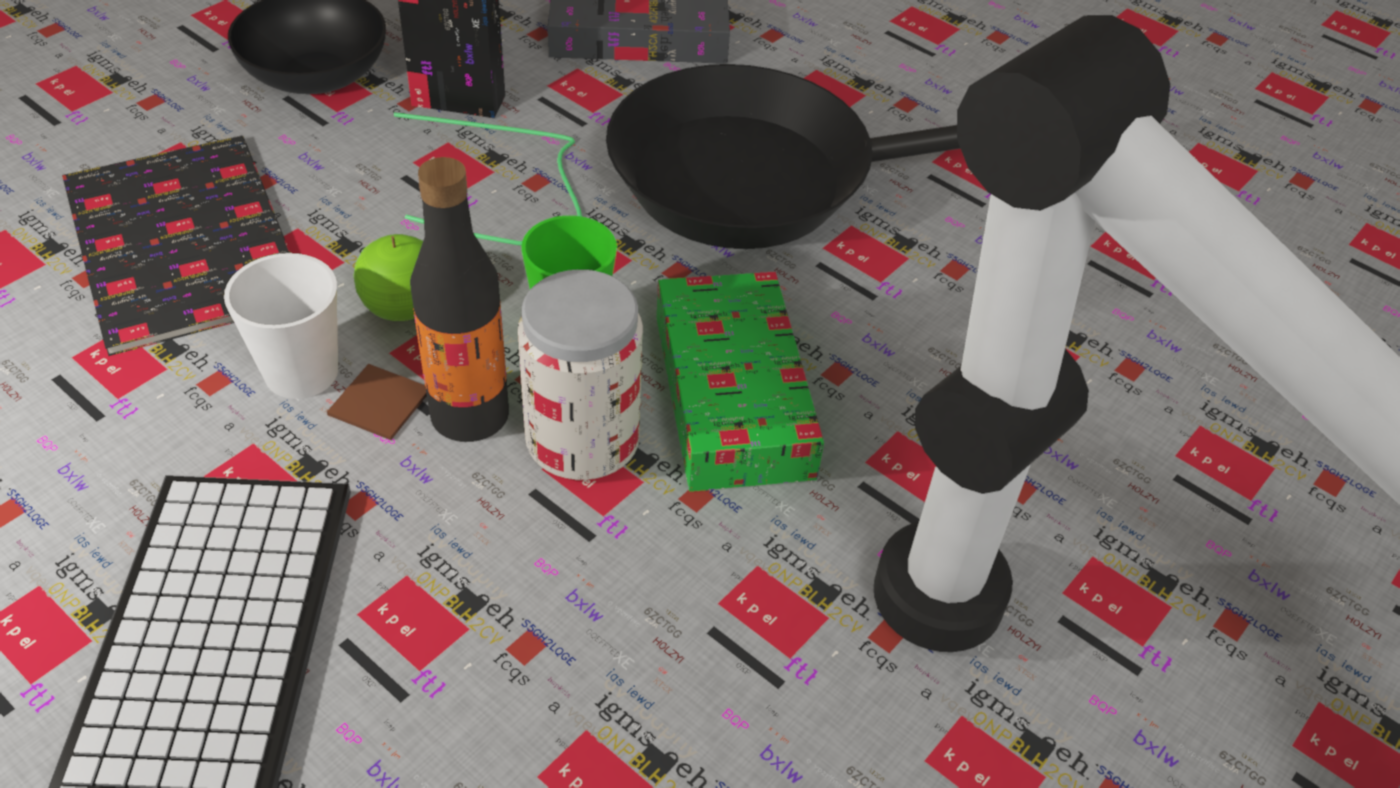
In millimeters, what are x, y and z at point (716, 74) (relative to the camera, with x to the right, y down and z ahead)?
(16, -306, 1253)

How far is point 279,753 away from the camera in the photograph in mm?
793

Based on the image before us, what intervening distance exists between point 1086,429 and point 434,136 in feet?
2.123

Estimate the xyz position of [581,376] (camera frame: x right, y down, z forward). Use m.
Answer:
(-0.079, -0.012, 0.873)

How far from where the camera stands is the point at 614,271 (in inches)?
43.92

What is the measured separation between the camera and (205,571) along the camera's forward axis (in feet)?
2.865

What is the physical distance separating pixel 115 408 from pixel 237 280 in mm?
139

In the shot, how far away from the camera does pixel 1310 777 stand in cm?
83.2

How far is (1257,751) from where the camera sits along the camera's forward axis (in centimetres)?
84.3

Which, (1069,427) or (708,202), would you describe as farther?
(708,202)

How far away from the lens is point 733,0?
1.415 meters

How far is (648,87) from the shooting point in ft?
4.023

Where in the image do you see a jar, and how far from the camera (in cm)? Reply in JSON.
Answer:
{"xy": [581, 373], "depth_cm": 87.1}

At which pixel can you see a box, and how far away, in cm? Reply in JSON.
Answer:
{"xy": [737, 382], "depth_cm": 97.5}

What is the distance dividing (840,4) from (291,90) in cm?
58.7

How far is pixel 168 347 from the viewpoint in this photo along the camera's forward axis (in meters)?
1.029

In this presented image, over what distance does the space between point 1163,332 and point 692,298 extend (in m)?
0.403

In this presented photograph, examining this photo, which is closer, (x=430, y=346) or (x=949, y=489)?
(x=949, y=489)

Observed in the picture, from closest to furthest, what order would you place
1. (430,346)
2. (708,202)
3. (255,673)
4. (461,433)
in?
(255,673), (430,346), (461,433), (708,202)
